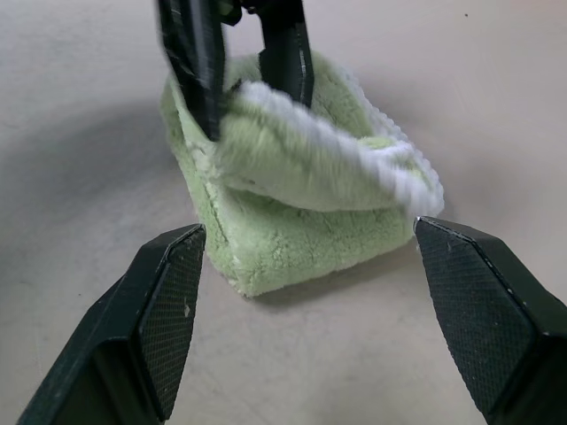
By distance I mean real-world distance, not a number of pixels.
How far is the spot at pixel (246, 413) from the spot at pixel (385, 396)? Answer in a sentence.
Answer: The direct distance between the spot at pixel (246, 413) and the spot at pixel (385, 396) works out to 2.2 inches.
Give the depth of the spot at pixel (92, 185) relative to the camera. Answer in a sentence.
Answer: The image puts the spot at pixel (92, 185) at a depth of 7.8 inches.
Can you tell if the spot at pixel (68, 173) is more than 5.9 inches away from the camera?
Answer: yes
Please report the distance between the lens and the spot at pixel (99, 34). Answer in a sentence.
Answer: From the viewpoint of this photo, the spot at pixel (99, 34) is 11.7 inches away.
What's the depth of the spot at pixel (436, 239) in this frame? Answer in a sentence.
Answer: In this image, the depth of the spot at pixel (436, 239) is roughly 3.6 inches.
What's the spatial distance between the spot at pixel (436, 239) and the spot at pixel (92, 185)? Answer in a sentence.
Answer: A string stretched from the spot at pixel (436, 239) to the spot at pixel (92, 185) would measure 7.3 inches.
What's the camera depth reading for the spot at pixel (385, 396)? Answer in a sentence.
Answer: The distance from the camera to the spot at pixel (385, 396) is 5.4 inches.
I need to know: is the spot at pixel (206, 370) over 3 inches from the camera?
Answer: yes
